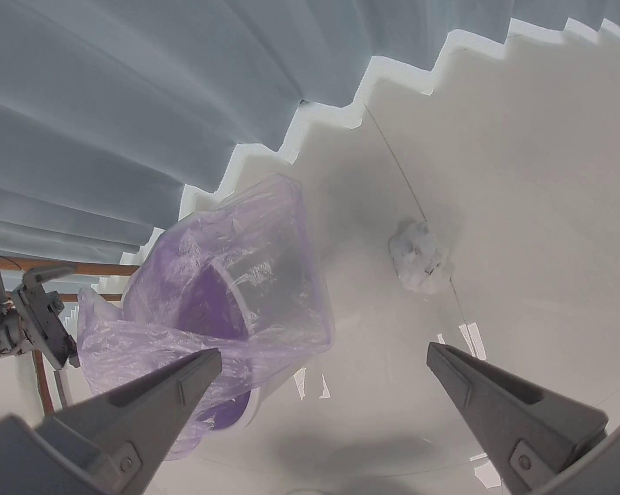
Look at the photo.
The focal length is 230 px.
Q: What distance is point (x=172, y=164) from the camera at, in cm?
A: around 42.5 cm
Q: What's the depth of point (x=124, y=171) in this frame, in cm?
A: around 44.2 cm
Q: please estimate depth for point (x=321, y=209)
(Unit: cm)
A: around 43.1 cm
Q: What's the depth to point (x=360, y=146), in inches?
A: around 16.1 in
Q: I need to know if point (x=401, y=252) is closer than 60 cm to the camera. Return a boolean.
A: true
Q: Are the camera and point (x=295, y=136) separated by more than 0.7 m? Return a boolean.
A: false
